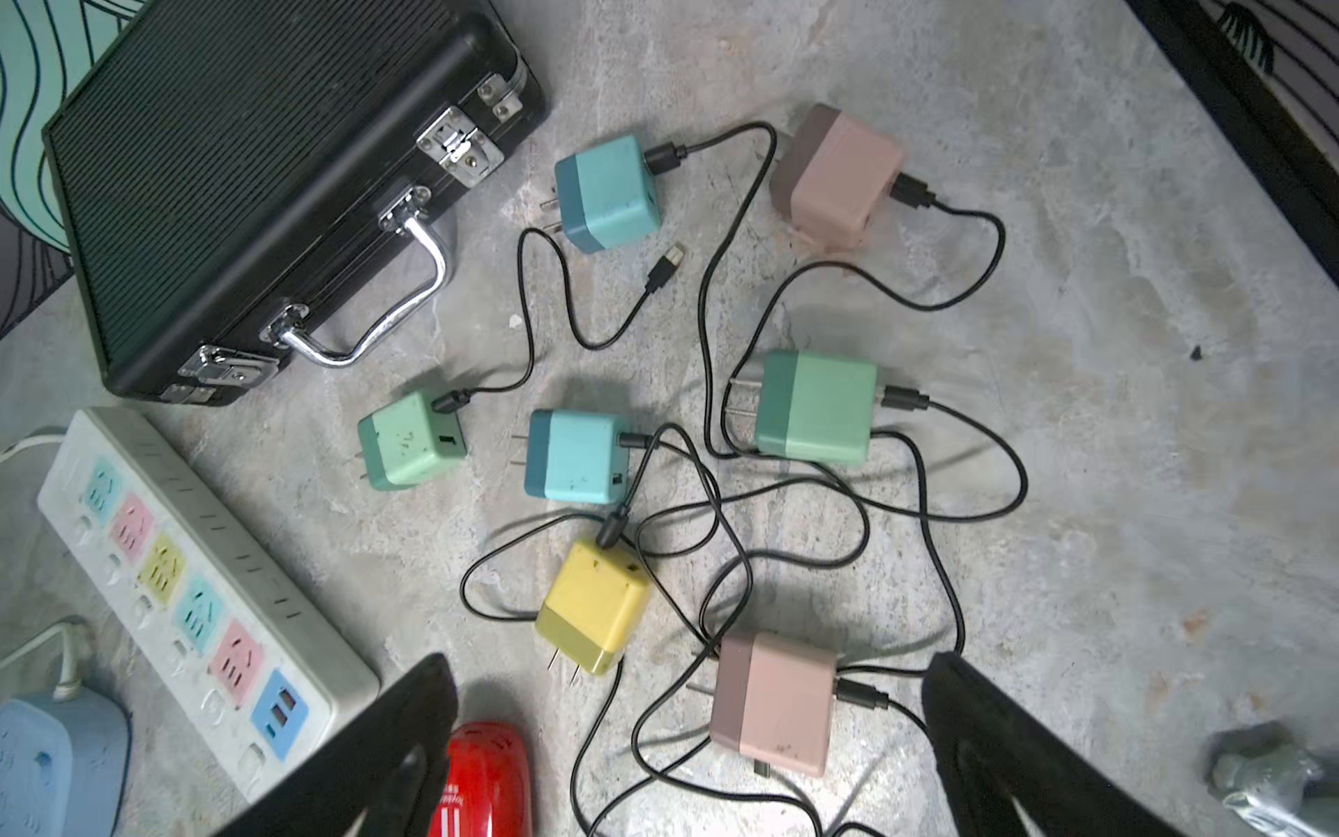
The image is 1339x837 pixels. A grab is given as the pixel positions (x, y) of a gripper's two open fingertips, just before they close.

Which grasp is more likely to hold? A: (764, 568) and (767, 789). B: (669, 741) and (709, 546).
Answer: A

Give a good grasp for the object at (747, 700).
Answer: [[750, 771], [801, 587]]

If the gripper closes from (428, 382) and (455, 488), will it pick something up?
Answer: Yes

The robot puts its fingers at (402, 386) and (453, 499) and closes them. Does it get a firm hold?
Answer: Yes

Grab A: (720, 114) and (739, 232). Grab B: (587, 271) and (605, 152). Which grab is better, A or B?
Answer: B

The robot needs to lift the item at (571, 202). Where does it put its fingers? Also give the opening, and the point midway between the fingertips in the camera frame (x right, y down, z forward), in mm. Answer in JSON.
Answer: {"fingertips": [[569, 262], [675, 130]], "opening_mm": 86, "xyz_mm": [-32, -109, 255]}

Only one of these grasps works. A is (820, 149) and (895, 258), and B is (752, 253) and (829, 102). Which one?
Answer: B

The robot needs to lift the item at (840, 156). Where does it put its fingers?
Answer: [[782, 252], [882, 126]]

